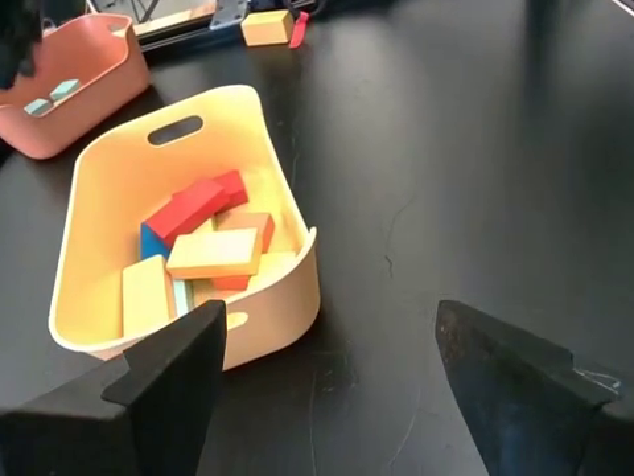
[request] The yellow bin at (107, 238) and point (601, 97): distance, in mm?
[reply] From the yellow bin at (107, 238) to point (601, 97) it is 393 mm.
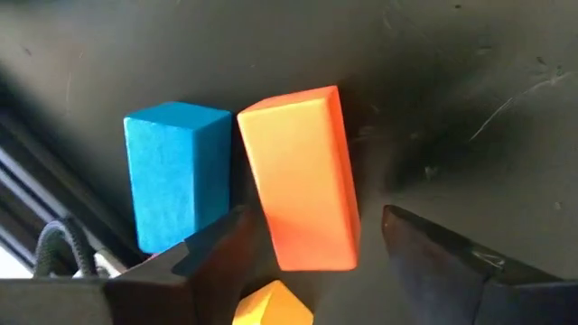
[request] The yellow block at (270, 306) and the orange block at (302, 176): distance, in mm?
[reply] From the yellow block at (270, 306) to the orange block at (302, 176) it is 80 mm.
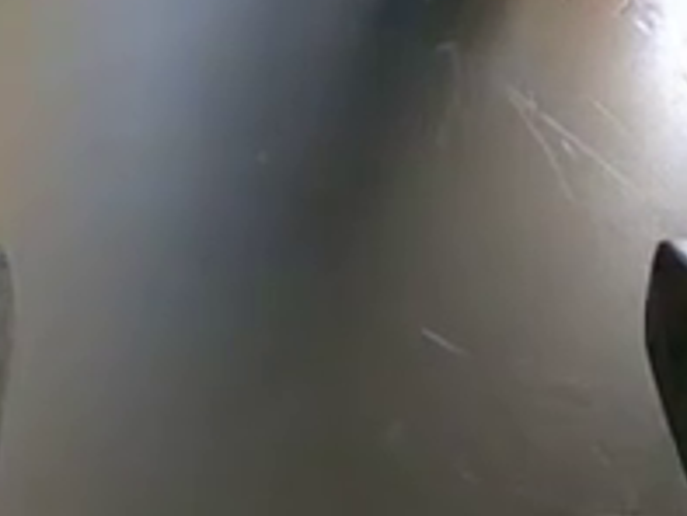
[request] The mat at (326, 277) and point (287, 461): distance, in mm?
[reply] From the mat at (326, 277) to point (287, 461) it is 58 mm.
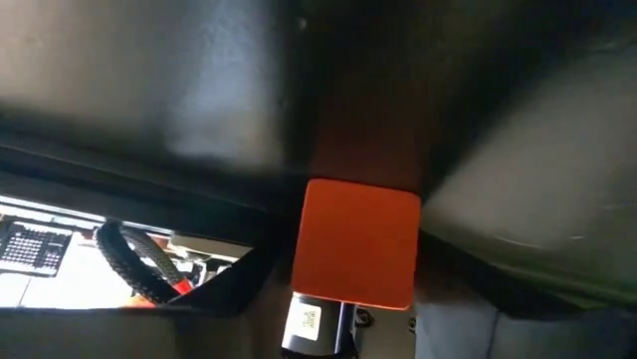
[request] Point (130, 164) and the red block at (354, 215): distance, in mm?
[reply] From point (130, 164) to the red block at (354, 215) it is 69 mm.
